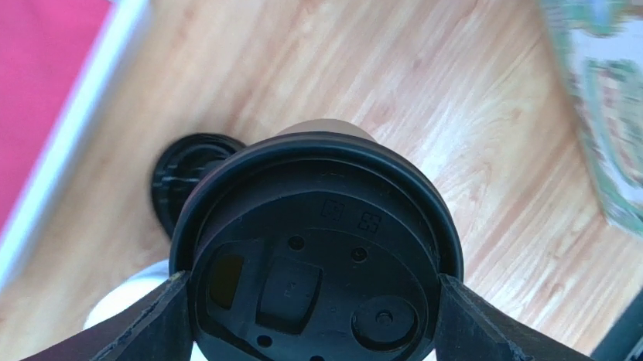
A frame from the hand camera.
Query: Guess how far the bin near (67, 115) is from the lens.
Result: ~332 mm
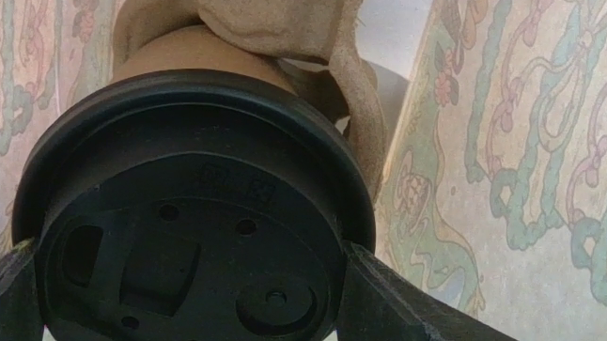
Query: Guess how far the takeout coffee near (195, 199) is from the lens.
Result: ~127 mm
